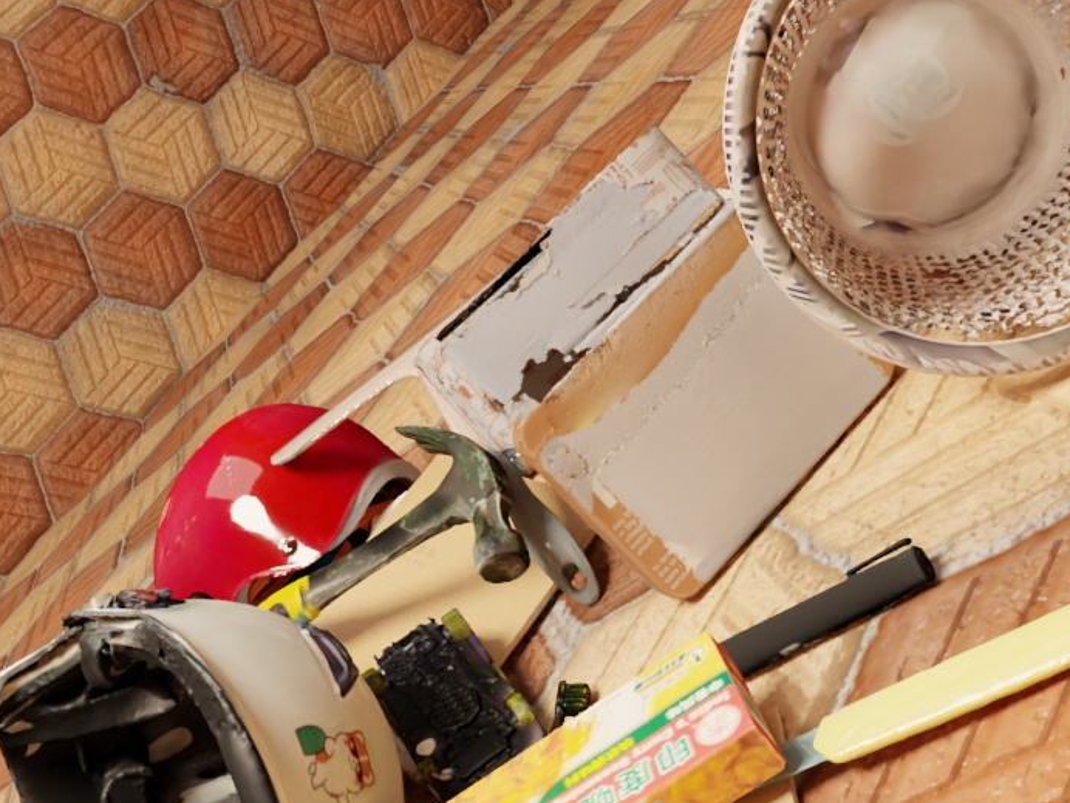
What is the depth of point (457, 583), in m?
0.869
